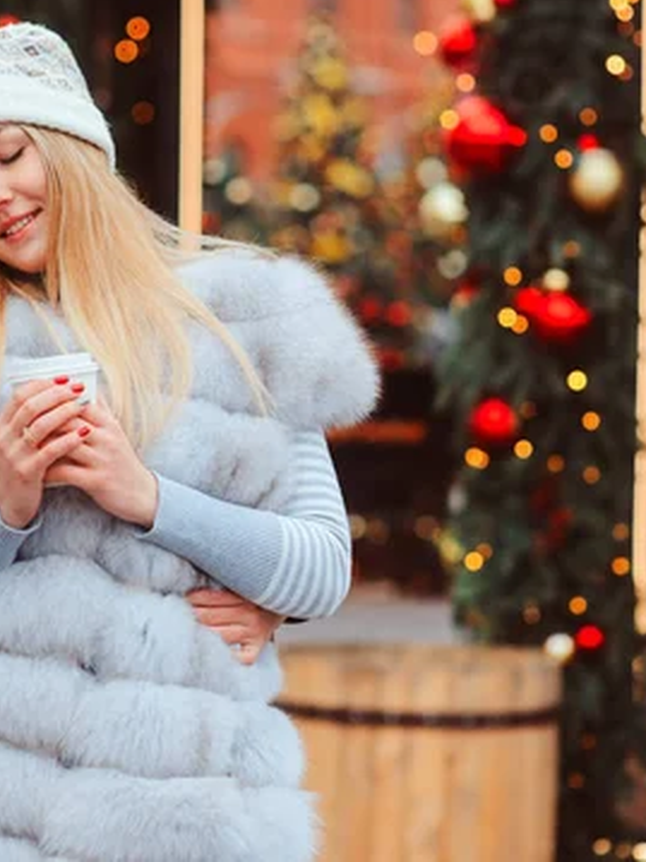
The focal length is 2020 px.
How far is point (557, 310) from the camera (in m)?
5.527
